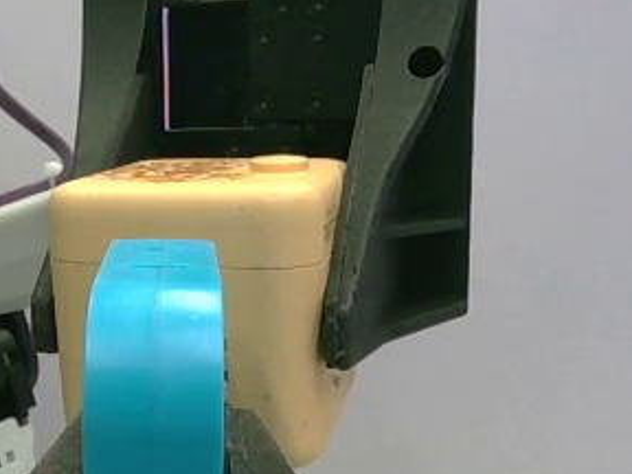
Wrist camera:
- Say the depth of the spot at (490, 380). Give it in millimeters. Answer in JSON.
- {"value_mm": 886}
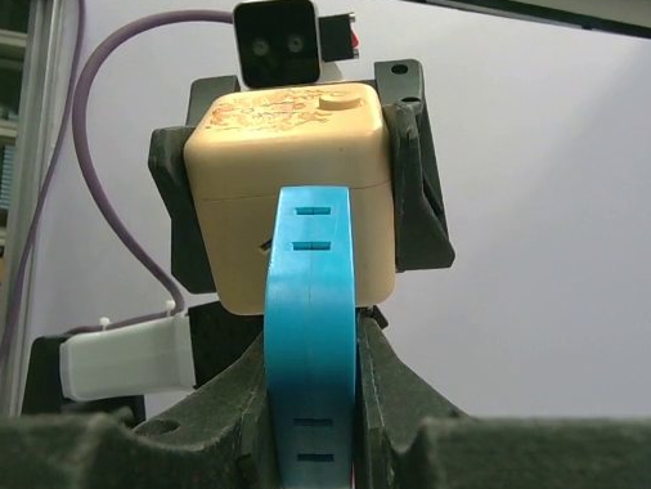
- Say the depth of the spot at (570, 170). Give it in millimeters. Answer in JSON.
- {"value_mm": 710}
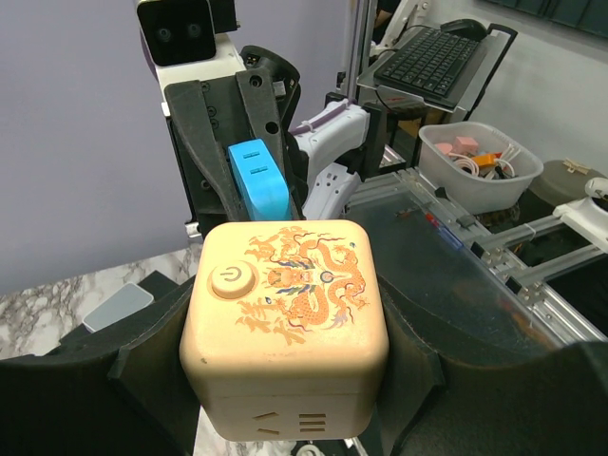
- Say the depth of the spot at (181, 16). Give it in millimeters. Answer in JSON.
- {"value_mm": 216}
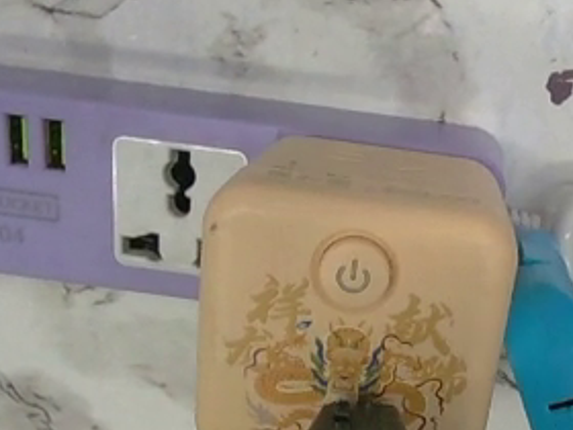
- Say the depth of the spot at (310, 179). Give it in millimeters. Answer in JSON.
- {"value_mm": 152}
